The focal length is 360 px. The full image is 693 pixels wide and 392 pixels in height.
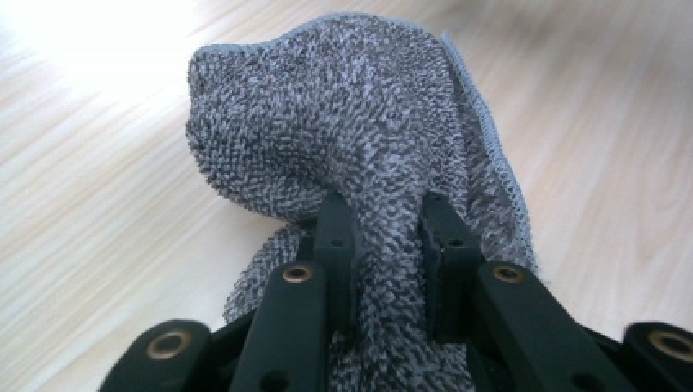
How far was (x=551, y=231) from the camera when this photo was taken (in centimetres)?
19.4

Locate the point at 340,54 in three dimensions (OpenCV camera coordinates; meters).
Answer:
(-0.002, -0.041, 0.102)

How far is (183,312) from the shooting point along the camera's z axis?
15.9 centimetres

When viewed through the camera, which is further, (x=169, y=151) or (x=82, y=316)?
(x=169, y=151)

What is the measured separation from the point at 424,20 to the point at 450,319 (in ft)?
0.811

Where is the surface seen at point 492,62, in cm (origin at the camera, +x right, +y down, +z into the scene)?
(10.3, -9.4, 24.8)

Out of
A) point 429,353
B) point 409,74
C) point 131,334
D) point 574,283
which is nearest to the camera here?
point 429,353

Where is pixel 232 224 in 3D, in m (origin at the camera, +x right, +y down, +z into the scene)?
(-0.058, 0.014, 0.180)

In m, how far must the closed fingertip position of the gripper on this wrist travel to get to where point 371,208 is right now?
0.033

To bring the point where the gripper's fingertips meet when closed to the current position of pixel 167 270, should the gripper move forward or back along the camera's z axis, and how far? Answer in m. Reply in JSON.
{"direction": "forward", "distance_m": 0.053}

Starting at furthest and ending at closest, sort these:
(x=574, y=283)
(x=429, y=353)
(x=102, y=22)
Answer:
1. (x=102, y=22)
2. (x=574, y=283)
3. (x=429, y=353)

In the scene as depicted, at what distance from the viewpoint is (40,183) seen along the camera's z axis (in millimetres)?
180

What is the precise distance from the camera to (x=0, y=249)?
0.164 metres

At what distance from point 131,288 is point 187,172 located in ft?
0.208

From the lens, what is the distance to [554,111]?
23.4 cm

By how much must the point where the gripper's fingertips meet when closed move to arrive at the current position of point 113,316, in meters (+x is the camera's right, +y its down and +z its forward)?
(-0.113, 0.046, 0.043)

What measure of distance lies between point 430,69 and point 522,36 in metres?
0.187

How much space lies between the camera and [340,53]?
10.3 cm

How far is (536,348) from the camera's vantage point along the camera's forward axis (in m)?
0.051

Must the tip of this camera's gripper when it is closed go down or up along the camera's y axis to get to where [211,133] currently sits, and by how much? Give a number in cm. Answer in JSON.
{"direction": "up", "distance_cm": 2.4}

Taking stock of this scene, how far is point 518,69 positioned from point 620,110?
7.3 cm

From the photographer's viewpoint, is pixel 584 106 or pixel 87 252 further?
pixel 584 106

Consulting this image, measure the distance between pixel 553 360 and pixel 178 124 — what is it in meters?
0.208

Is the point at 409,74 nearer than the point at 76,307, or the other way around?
the point at 409,74

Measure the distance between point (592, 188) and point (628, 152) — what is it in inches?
1.69

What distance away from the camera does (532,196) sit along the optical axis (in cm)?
20.3

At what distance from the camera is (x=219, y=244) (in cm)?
17.5
